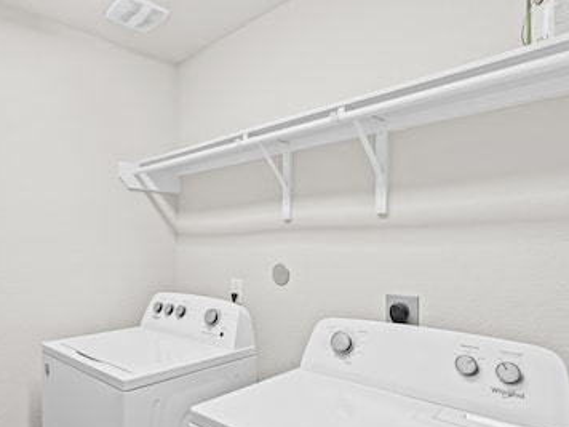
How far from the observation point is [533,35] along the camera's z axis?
1.24 meters

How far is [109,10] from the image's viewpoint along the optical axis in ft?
6.10

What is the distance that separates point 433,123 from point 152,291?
1.58 m

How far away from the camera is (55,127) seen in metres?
1.85

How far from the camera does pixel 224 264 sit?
2098 millimetres

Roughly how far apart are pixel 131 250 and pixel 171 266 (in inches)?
11.4

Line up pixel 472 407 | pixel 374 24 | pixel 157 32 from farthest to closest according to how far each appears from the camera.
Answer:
pixel 157 32
pixel 374 24
pixel 472 407

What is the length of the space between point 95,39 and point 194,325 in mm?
1569

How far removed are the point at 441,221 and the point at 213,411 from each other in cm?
97

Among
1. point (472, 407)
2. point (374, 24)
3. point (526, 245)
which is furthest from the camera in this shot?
point (374, 24)

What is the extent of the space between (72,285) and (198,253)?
2.31ft

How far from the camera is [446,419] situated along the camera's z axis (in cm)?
110

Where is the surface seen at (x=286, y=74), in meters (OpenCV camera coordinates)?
(-0.02, -0.62, 1.95)

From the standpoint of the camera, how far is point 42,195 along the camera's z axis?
1769mm

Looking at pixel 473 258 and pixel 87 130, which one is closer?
pixel 473 258

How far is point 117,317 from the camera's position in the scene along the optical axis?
2.02 m

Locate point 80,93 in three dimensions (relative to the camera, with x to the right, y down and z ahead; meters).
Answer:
(-1.05, -0.61, 1.98)

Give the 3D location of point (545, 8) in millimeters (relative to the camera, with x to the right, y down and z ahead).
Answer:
(609, -489, 1213)

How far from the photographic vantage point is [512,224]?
4.54ft

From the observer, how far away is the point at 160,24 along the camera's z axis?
2.05 meters

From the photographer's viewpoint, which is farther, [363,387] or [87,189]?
[87,189]

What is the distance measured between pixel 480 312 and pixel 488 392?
1.00 feet

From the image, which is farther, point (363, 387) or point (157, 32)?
point (157, 32)
